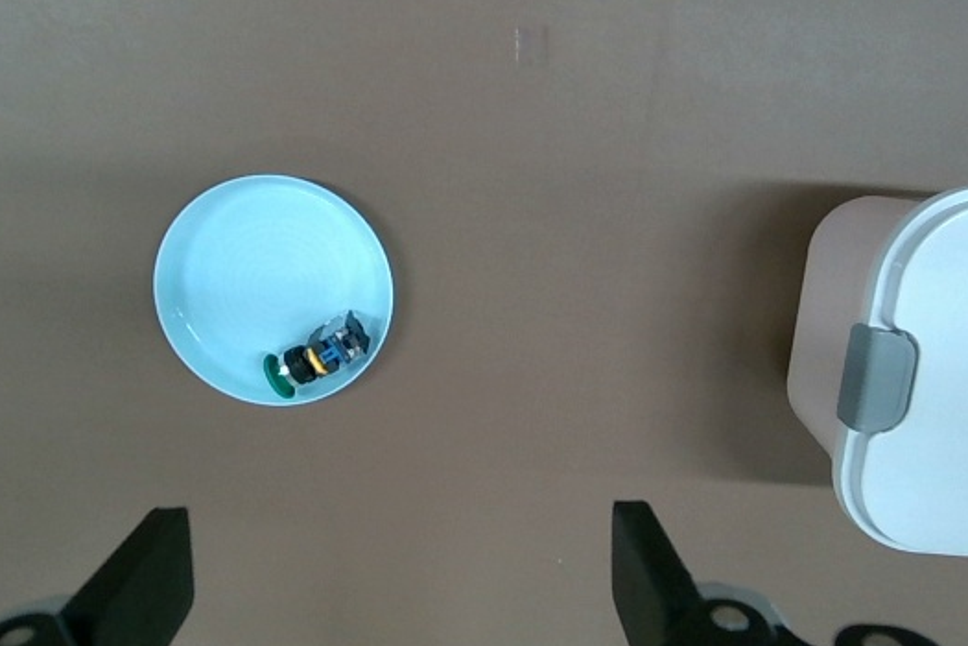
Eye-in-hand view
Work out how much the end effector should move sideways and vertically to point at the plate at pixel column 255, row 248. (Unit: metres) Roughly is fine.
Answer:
Left: 0.15 m, then up: 0.03 m
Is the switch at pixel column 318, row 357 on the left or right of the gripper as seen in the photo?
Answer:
Left
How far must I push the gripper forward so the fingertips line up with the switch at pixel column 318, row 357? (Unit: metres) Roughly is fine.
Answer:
Approximately 0.39 m
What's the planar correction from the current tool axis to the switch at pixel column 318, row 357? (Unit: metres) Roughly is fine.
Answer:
Left: 0.09 m, then down: 0.06 m
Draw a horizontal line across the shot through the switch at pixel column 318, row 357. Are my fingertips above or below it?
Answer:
Below
